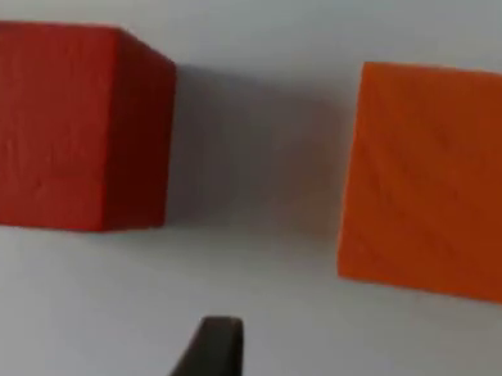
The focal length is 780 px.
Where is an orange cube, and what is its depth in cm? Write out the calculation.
Location: (460, 184)
Opposite edges: (446, 294), (475, 71)
Size in pixels = √((475 − 446)² + (294 − 71)²) = 225 px
True size ≈ 5.0 cm
Depth = focal length × true size ÷ size in pixels = 780 × 5.0 ÷ 225 = 17.3 cm
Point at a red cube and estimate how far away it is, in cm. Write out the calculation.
Location: (40, 123)
Opposite edges: (38, 228), (55, 23)
Size in pixels = √((55 − 38)² + (228 − 23)²) = 206 px
True size ≈ 5.1 cm
Depth = focal length × true size ÷ size in pixels = 780 × 5.1 ÷ 206 = 19.3 cm
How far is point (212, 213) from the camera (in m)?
0.239
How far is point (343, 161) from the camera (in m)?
0.232
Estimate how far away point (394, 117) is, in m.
0.177
